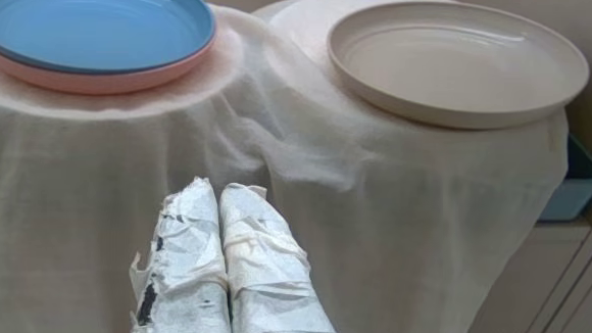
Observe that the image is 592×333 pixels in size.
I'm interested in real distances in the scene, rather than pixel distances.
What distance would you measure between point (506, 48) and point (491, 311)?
0.230 meters

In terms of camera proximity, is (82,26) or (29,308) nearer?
(29,308)

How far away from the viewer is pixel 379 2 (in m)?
0.677

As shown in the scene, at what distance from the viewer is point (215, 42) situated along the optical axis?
577 mm

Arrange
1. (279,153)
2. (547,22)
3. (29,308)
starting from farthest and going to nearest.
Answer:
1. (547,22)
2. (279,153)
3. (29,308)

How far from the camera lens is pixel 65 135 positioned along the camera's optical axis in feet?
1.460

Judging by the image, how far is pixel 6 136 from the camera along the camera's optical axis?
44.1cm

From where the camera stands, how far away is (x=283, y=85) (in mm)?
548

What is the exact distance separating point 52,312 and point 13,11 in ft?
0.844

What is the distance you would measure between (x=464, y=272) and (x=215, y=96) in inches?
9.63

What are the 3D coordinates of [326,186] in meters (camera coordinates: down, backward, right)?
(0.016, -0.503, 0.020)

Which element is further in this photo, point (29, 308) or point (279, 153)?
point (279, 153)

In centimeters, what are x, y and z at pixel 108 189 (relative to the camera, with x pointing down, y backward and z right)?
(1.6, -45.9, -13.2)

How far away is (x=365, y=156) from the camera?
511mm

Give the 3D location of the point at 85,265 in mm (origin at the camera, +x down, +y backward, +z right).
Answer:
(71, -462, -152)

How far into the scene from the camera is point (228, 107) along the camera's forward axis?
0.517 metres

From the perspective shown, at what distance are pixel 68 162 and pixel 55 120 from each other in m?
0.031

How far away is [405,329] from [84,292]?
268 mm

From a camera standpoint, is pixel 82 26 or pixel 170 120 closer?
pixel 170 120

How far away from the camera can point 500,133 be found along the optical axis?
0.532 meters

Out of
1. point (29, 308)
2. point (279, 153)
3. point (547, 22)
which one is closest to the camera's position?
point (29, 308)

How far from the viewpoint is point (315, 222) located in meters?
0.509

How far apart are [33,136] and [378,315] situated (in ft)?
1.007
